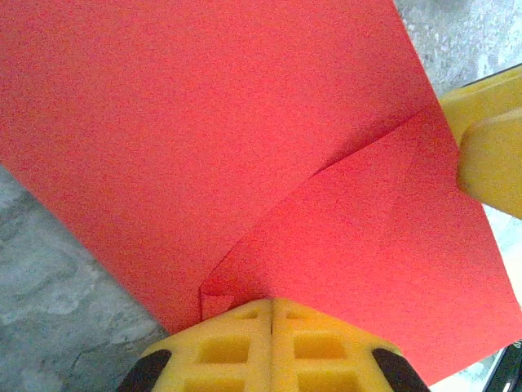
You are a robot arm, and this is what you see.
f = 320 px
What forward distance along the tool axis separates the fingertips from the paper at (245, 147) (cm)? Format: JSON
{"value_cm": 0.6}
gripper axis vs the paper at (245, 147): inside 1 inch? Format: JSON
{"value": false}
